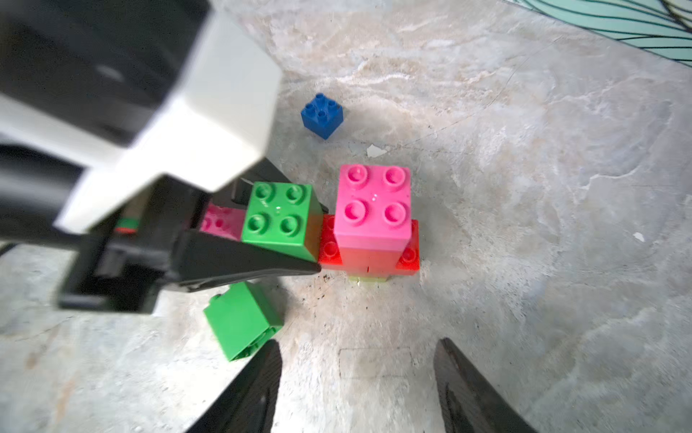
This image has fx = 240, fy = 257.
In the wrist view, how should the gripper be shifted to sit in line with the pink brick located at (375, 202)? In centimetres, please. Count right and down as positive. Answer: (0.9, -4.3)
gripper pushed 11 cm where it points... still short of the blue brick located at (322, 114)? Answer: yep
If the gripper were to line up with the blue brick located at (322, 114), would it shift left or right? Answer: left
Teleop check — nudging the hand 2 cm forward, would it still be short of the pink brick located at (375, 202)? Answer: yep
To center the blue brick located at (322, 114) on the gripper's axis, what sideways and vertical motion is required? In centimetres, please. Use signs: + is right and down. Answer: (-3.3, -6.2)
